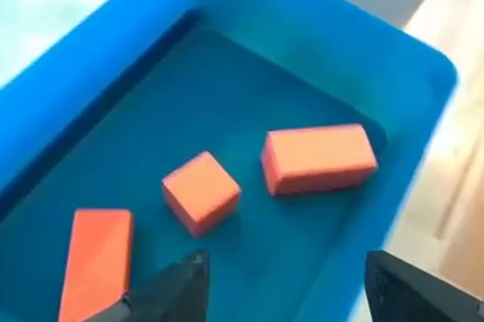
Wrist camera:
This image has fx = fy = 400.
Q: Give your best guess for how wide the red block at <317, 159> is. Give it in inches. Use a full sentence.
A: The width of the red block at <317, 159> is 1.5 inches.
Q: What is the length of the red block at <317, 159> at its widest or tallest, whichever is longer (inches)? Use a full sentence.
A: Lengthwise, the red block at <317, 159> comes in at around 2.6 inches.
